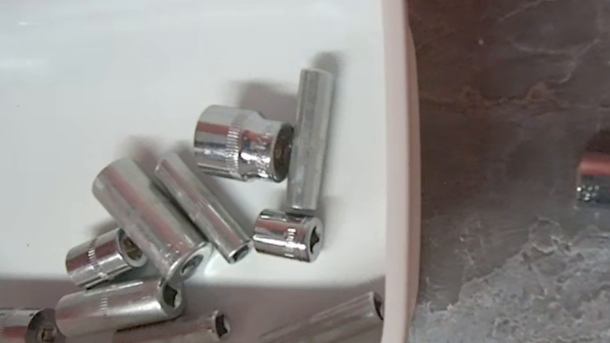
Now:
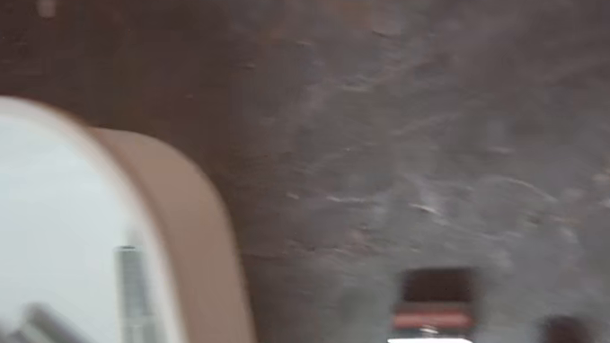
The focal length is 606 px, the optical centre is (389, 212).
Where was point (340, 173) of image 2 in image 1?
[536, 22]
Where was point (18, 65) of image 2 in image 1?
out of view
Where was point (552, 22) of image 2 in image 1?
out of view
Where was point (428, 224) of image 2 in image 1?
out of view
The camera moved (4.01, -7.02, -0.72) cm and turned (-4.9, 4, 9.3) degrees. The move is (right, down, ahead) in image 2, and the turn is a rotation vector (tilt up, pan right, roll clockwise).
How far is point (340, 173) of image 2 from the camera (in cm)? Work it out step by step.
In image 1: (536, 22)
Lens distortion: small, but non-square pixels can throw off triangulation
Depth by eye ≈ 20.6 cm
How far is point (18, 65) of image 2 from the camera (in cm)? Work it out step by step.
In image 1: out of view, so can't triangulate
Depth by eye ≈ 22.6 cm
